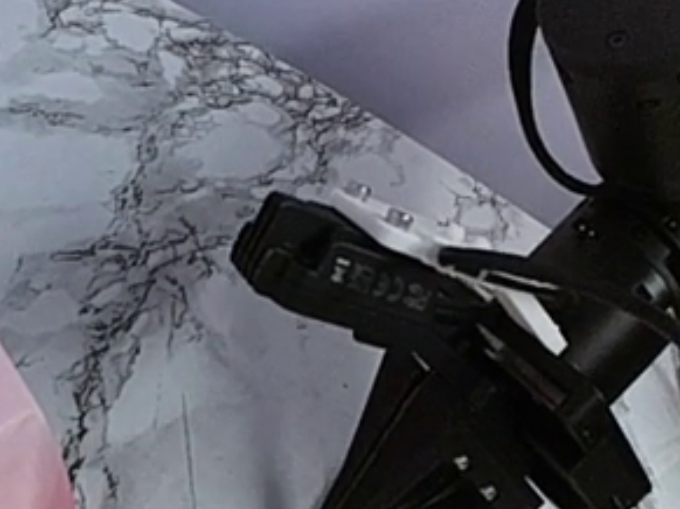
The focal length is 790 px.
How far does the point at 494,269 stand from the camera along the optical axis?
221 mm

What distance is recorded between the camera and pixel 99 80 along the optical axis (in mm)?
426

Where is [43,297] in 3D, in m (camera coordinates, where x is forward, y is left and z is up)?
(0.291, 0.115, -0.016)

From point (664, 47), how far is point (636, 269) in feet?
0.245

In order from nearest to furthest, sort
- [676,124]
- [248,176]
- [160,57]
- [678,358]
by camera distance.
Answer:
[676,124] → [248,176] → [160,57] → [678,358]

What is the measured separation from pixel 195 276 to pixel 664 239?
7.86 inches

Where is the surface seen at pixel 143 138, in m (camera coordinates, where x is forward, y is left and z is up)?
(0.404, 0.102, 0.062)

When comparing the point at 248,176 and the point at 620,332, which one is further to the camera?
the point at 248,176

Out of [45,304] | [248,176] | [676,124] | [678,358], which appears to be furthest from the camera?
[678,358]

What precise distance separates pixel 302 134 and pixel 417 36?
0.547ft

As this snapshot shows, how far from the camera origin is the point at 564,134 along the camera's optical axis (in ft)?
2.018

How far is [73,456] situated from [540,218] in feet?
1.600

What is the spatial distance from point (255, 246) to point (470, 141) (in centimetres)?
46.3

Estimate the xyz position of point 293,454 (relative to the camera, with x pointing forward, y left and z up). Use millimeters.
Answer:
(298, 17, -77)

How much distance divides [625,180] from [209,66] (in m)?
0.338

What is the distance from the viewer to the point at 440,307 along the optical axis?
21.4cm

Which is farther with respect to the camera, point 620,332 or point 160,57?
point 160,57

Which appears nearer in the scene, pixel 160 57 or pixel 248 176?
pixel 248 176

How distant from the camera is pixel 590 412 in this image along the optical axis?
0.207 meters

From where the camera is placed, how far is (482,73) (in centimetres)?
60.5

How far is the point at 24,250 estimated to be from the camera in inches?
11.96

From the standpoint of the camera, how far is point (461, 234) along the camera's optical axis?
50.4 centimetres

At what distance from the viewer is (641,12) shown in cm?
19.8
